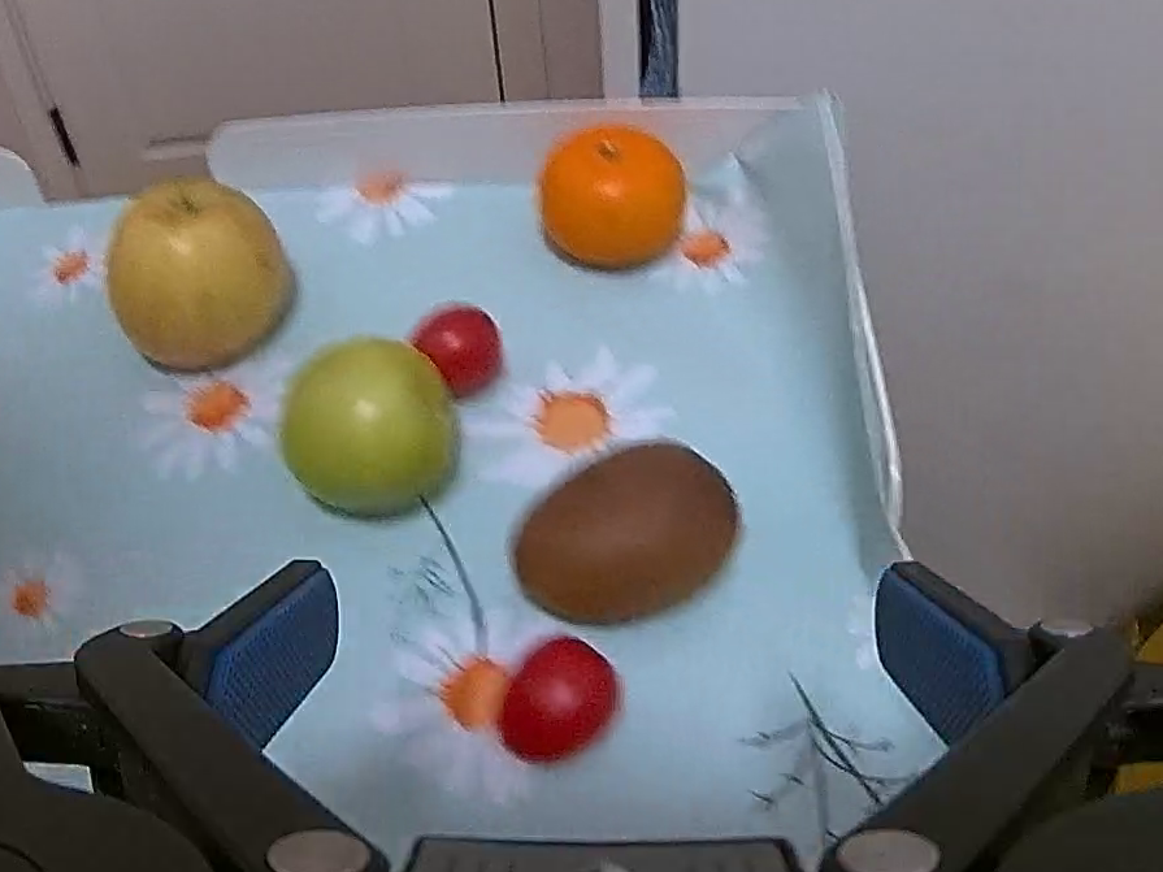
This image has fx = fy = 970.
Operator: When the wrist drifts left in the image from above the orange seen at [611, 194], is it going toward or away from the round green apple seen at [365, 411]?
Robot: toward
Operator: In a 1x2 grid whose cells are indexed by increasing x, which cell contains the round green apple, column 1 or column 0?
Robot: column 0
